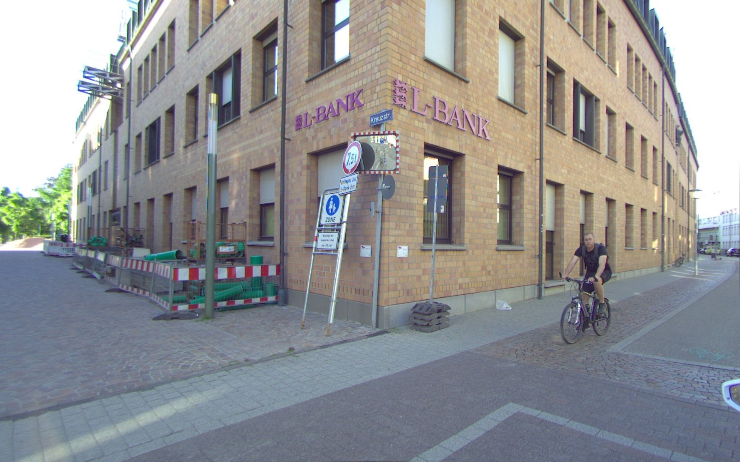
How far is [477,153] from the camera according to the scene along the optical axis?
9296mm

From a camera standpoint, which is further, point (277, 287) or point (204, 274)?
point (277, 287)

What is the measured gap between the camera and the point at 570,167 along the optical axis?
43.9 feet

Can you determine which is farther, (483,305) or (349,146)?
(483,305)

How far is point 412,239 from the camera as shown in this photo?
7523 millimetres

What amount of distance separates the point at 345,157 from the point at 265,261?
3.63 meters

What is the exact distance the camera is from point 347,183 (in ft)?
21.8

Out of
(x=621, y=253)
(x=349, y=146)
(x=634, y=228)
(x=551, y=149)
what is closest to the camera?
(x=349, y=146)

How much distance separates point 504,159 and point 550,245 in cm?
455

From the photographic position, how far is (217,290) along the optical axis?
8.41m

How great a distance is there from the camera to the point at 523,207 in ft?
35.8

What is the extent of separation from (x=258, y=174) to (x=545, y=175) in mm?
8799

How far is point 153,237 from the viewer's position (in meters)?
18.4

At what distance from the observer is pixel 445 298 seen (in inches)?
325

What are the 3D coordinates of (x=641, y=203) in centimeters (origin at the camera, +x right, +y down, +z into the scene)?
(1466, -159, 2073)

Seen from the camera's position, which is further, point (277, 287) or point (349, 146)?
point (277, 287)

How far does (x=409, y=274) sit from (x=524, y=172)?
5.60m

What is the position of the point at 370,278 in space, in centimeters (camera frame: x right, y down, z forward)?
(-5, 81, 715)

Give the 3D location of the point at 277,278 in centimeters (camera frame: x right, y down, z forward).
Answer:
(-233, 105, 932)

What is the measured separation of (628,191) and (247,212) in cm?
1822

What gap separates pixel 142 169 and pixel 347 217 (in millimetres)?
17673

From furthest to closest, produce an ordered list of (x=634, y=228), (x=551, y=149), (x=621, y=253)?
(x=634, y=228), (x=621, y=253), (x=551, y=149)

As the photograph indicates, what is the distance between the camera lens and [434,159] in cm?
897
